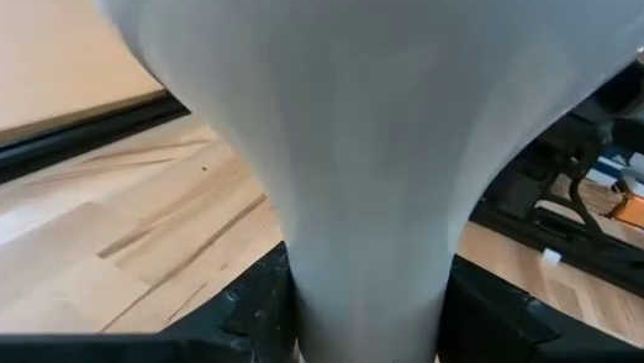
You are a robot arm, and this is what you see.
the surface at (x=251, y=243) z distance from camera: 0.294m.
the surface at (x=47, y=9) z distance from camera: 0.640m.
the surface at (x=103, y=166) z distance from camera: 0.320m.
